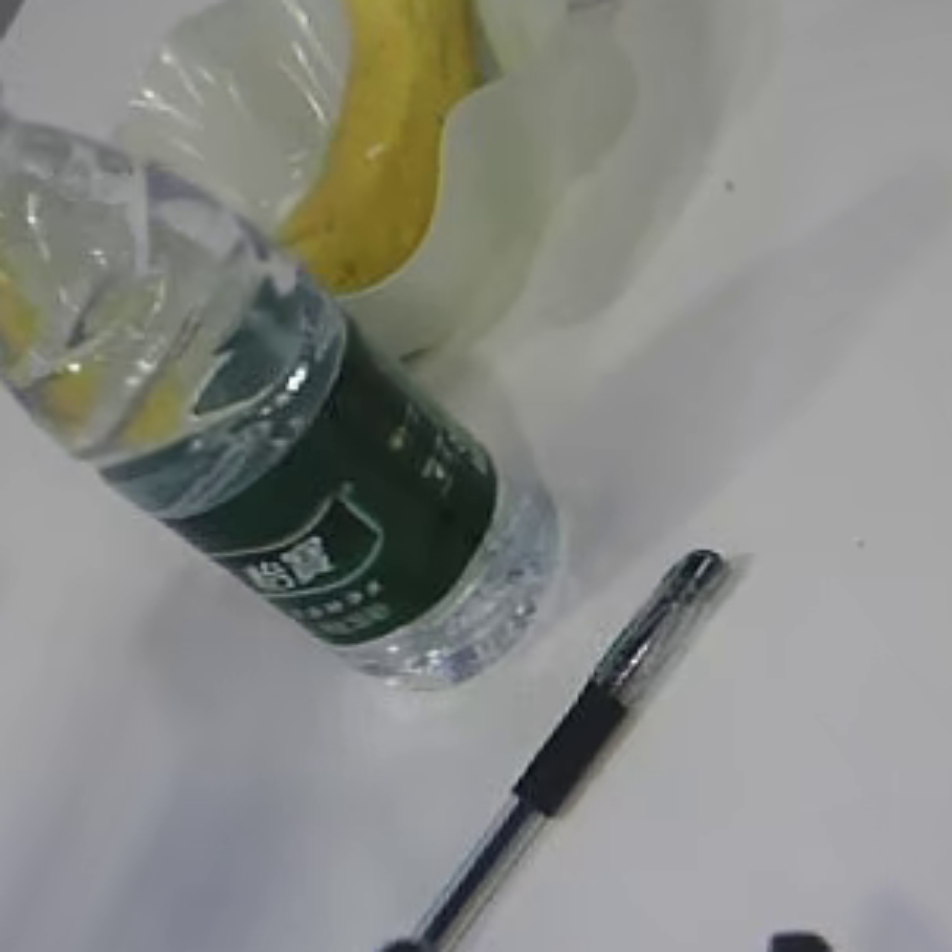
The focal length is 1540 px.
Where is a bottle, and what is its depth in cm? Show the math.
Location: (256, 406)
Endpoints: (85, 461), (270, 244)
Size in the image = √((270 - 85)² + (461 - 244)²) = 285 px
Real size ≈ 5.7 cm
Distance from the camera = focal length · real size / size in the image = 1540 · 5.7 / 285 = 30.8 cm
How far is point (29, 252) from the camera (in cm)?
28.4
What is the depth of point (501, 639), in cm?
36.8
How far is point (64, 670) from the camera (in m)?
0.490
